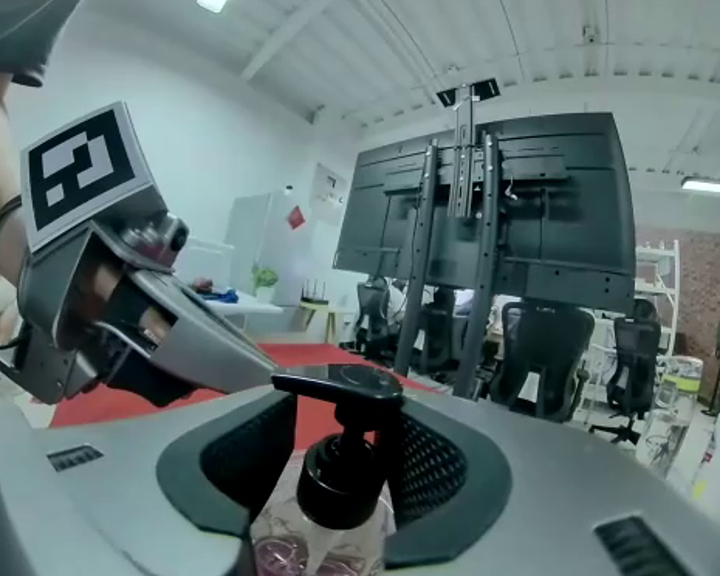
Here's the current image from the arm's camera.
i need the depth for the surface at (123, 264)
about 3.1 in
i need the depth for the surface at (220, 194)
about 69.8 in
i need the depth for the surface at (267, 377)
about 5.0 in
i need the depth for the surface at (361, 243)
about 43.9 in
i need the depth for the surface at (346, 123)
about 101.5 in
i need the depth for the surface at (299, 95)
about 84.6 in
